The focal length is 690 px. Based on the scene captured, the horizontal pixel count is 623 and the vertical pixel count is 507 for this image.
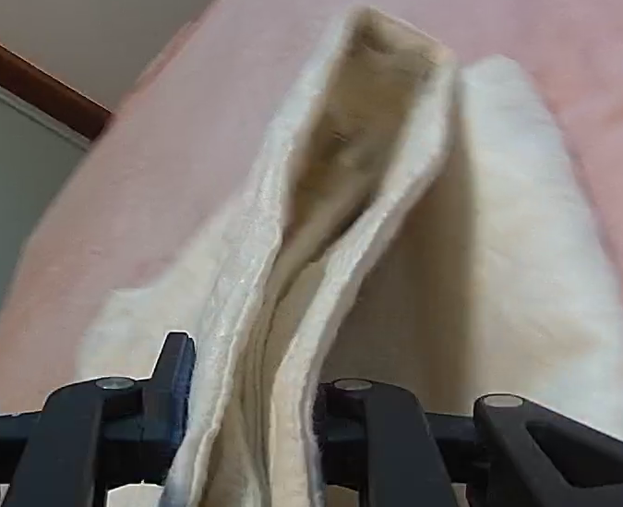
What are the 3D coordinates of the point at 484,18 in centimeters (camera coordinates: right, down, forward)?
(7.0, -9.1, 25.6)

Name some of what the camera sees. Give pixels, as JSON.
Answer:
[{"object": "pants", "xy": [366, 236]}]

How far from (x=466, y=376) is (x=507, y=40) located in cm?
14.0

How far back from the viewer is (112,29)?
159.8cm

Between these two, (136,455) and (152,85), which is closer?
(136,455)

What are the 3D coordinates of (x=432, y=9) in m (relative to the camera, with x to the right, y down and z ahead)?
(0.057, -0.110, 0.298)

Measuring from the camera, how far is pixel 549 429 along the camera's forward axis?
0.086 meters

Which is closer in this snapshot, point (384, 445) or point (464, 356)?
point (384, 445)

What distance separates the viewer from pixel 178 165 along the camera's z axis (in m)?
0.536

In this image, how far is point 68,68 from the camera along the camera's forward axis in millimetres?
1683

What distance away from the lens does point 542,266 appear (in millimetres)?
146

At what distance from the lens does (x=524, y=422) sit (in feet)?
0.286

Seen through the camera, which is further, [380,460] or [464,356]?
[464,356]

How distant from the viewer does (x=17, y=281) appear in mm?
850

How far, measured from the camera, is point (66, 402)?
0.089m

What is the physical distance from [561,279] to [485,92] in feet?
0.252

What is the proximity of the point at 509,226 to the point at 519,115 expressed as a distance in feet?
0.153
